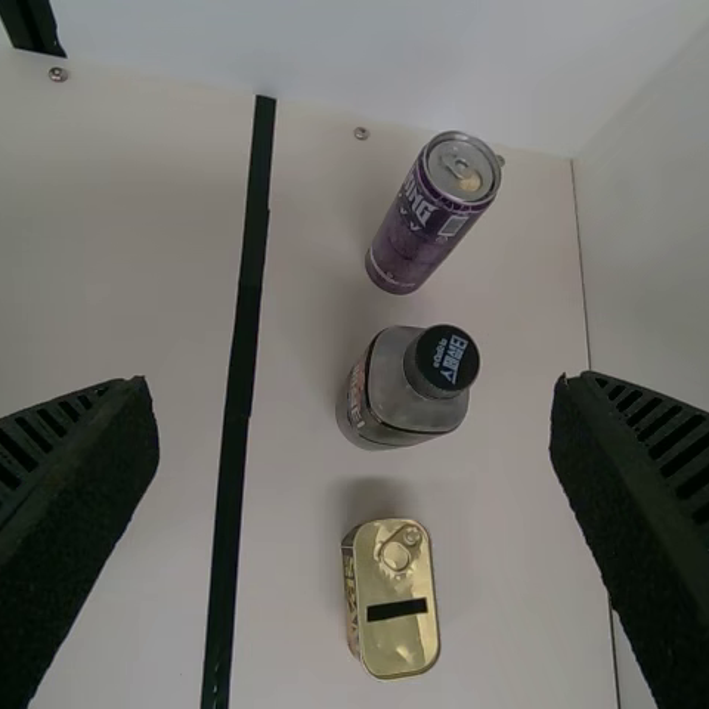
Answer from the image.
Query: narrower than 3.2 centimeters, the SPAM tin?
Result: no
Query: what is distance between the purple can at column 432, row 213 and the upright bottle at column 402, row 393
Tell me briefly.
Result: Looks like 12.5 centimeters.
Query: If you measured the SPAM tin with a tape, what would you get along its longest side? Tell me briefly.
Result: 9.8 centimeters.
